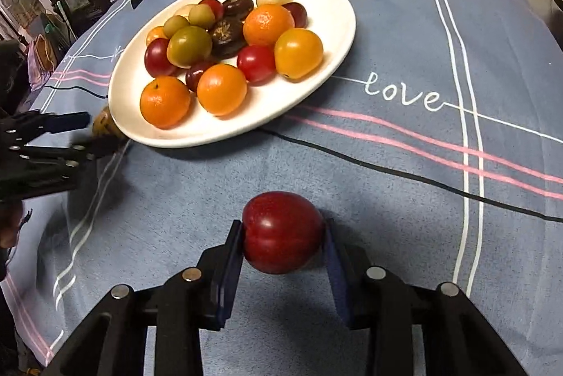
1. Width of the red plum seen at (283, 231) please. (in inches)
Around 1.4 inches.
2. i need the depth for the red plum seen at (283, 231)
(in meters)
Around 0.101 meters.
